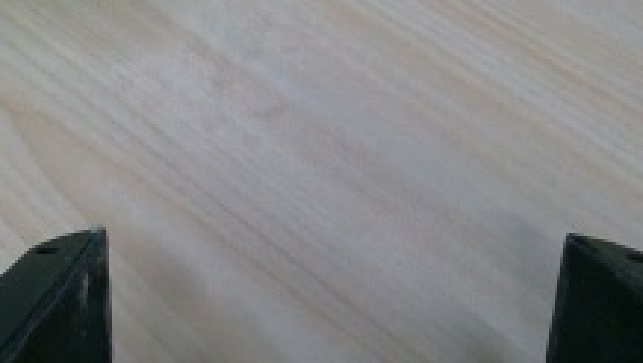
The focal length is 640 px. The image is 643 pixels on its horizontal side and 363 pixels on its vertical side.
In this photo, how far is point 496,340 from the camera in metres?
0.120

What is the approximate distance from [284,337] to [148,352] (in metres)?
0.025

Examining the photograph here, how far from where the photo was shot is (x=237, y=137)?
0.134m

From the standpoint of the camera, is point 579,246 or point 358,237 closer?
point 579,246

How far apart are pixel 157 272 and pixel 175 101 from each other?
38 mm

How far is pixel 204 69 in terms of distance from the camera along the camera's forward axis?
14.1 cm

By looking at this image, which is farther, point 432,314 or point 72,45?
point 72,45

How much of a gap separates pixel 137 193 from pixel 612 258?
0.283ft

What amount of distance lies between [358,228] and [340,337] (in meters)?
0.022

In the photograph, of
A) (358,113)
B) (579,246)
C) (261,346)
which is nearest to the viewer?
(579,246)

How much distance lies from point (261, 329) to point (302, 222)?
0.074ft

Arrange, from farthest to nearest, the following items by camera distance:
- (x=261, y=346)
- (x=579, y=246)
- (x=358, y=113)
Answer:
(x=358, y=113) → (x=261, y=346) → (x=579, y=246)

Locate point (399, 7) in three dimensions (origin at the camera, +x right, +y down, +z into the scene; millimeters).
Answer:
(17, -39, 151)

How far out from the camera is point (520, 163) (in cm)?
13.6

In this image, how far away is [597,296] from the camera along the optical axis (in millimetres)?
86

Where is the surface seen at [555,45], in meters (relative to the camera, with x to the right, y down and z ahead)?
(0.051, -0.030, 0.149)

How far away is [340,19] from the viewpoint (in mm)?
148

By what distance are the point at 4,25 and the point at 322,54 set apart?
74mm

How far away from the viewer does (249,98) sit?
0.454 ft

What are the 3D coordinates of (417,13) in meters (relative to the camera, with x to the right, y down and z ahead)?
(0.021, -0.038, 0.150)

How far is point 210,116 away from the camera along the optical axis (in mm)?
136

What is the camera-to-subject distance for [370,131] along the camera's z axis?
0.136 m
